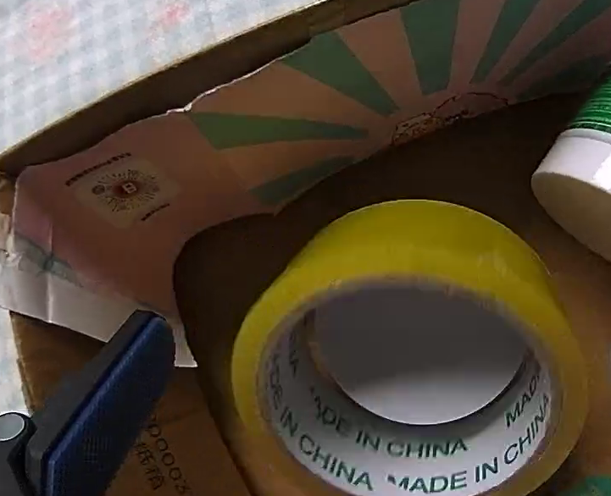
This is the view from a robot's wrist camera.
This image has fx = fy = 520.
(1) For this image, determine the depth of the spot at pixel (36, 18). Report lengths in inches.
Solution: It's about 11.2 inches away.
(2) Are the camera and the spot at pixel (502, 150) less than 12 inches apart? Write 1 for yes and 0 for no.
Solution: 1
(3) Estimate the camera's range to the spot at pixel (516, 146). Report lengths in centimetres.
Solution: It's about 19.9 centimetres away.
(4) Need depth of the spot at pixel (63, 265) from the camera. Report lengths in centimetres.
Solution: 15.2 centimetres from the camera.
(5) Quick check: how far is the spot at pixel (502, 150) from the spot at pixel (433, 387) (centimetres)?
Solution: approx 10.4 centimetres
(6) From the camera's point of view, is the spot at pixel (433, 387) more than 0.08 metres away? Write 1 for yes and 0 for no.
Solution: 1
